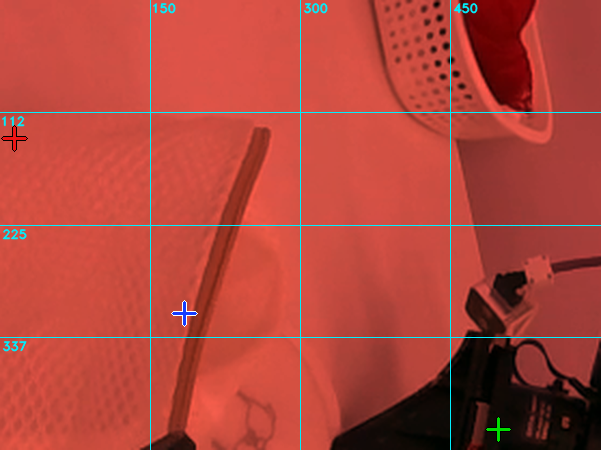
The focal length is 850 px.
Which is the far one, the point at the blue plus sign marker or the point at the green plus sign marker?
the point at the green plus sign marker
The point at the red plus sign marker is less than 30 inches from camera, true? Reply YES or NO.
YES
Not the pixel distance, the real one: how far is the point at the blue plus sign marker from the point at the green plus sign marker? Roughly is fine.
~11 inches
